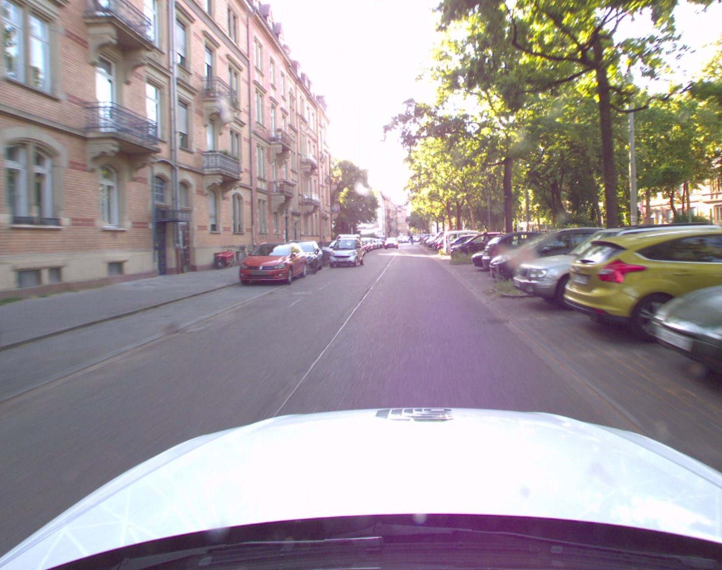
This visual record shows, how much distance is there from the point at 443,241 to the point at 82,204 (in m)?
27.9

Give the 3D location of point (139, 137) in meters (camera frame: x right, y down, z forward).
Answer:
(-7.39, -4.99, 16.09)

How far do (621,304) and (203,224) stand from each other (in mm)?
20467

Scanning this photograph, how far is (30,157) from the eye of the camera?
1295 centimetres

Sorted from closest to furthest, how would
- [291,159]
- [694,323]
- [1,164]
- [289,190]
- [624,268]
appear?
1. [694,323]
2. [624,268]
3. [1,164]
4. [289,190]
5. [291,159]

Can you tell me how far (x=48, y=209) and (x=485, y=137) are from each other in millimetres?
16682

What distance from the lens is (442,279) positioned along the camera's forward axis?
1600 cm

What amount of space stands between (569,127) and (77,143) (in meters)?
17.6

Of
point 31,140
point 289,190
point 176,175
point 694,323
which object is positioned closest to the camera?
point 694,323

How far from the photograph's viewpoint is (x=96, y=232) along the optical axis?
610 inches

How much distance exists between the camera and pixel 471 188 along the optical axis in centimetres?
3831

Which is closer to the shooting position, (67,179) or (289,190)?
(67,179)

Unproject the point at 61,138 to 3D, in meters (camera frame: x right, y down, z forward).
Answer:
(-8.47, -4.21, 13.85)

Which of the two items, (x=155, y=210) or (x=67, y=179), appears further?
(x=155, y=210)

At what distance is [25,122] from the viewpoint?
12.6 metres

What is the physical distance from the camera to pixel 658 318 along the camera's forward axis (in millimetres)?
4725

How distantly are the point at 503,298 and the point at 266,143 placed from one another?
25883mm

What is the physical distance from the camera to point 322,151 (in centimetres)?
5249

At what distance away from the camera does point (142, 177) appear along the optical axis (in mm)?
17851

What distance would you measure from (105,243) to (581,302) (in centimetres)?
1488

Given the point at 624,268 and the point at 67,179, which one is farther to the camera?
the point at 67,179

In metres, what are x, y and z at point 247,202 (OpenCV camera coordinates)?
(-6.77, -5.07, 28.86)

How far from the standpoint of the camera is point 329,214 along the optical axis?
185 ft
